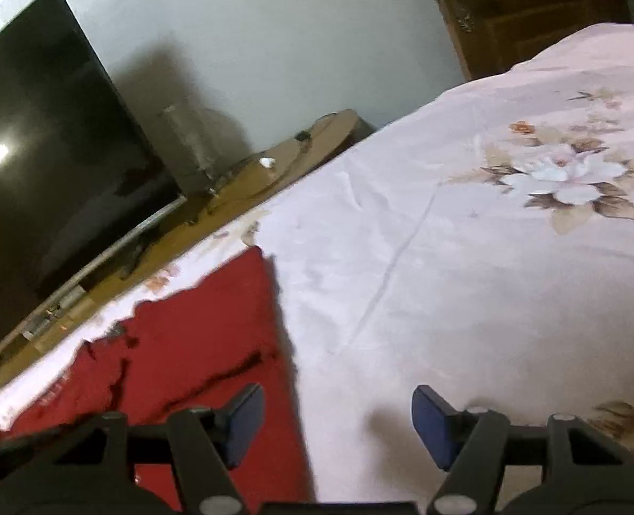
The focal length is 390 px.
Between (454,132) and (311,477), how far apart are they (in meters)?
0.423

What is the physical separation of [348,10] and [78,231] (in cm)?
98.9

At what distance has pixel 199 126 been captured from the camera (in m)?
1.009

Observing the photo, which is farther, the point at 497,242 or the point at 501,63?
the point at 501,63

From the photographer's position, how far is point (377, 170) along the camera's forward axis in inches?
18.44

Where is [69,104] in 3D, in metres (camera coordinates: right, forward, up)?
(-0.583, 0.754, 0.373)

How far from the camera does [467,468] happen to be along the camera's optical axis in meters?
0.063

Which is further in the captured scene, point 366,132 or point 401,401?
point 366,132

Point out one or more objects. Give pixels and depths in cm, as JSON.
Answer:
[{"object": "bedsheet", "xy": [537, 268], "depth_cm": 23.4}, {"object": "red garment", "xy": [211, 343], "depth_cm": 32.4}]

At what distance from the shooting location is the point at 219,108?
43.30 inches

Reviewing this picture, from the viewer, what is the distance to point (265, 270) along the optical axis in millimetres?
383

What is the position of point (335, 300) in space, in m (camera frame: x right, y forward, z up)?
(0.014, 0.304, -0.033)

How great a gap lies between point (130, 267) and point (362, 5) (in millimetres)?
1008

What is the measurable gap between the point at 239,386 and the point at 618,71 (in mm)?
617

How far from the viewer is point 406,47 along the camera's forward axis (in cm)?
113.7

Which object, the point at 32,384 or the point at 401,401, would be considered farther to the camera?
the point at 32,384

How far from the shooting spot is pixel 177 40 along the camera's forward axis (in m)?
0.981

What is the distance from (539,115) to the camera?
401 millimetres
